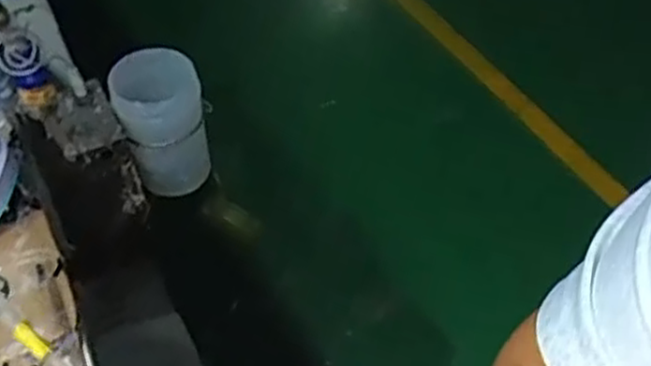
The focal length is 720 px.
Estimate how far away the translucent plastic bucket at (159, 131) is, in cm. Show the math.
Edge pixels: (142, 48), (190, 193)
Actual span ≈ 13.9 cm
Apparent span = √((190 − 142)² + (193 − 48)²) = 153 px
Distance from the camera = focal length × actual span ÷ apparent span = 720 × 13.9 ÷ 153 = 65.4 cm
